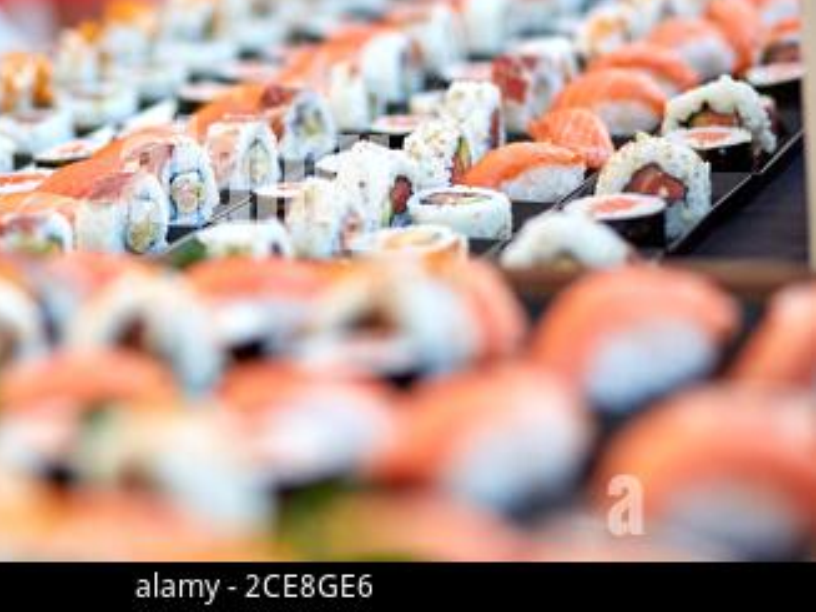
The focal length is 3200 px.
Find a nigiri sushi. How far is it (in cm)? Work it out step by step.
Location: (635, 333)
Endpoints: (530, 353), (737, 315)
Apparent size = √((737 - 530)² + (353 - 315)²) = 210 px
Actual size ≈ 5.3 cm
Distance from the camera = focal length × actual size / apparent size = 3200 × 5.3 / 210 = 80.8 cm
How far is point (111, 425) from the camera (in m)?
0.76
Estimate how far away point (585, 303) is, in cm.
81.2
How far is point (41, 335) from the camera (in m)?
0.83
